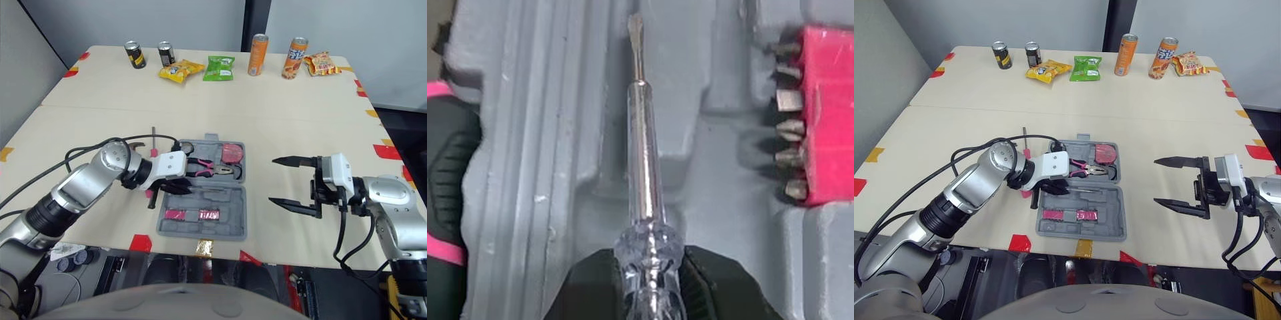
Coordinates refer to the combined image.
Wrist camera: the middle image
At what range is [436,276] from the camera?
11.3 cm

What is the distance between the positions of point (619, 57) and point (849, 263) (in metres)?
0.076

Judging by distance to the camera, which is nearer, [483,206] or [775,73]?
[483,206]

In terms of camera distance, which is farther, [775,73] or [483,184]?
[775,73]

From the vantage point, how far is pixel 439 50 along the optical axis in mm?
135

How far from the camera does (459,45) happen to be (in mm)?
135

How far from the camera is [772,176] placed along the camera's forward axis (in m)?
0.140

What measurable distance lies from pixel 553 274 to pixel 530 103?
0.042m

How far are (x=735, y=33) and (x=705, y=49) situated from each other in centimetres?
1.2

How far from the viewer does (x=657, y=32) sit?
14.4 cm

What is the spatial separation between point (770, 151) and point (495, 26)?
0.256 feet

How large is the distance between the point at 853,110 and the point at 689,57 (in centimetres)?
4.3

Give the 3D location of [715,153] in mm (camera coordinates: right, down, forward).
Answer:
(19, -1, 139)

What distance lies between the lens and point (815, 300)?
4.83 inches

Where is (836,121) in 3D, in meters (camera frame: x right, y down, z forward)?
(0.049, -0.009, 0.138)

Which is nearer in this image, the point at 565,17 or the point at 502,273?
the point at 502,273

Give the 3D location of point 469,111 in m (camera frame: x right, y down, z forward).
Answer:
(-0.042, -0.012, 0.130)

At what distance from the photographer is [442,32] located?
0.137 metres

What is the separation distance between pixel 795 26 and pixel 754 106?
25 mm

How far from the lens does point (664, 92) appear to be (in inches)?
5.41

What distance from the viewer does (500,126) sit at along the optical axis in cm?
12.6
